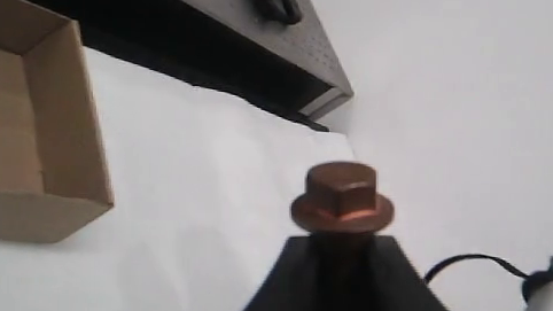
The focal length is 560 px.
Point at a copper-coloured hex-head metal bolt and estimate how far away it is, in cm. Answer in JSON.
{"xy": [341, 203], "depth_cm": 9.8}
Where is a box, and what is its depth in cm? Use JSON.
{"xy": [38, 181], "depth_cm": 36.9}
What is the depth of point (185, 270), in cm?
44.7
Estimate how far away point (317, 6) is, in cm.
103.6
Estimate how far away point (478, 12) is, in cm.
88.1
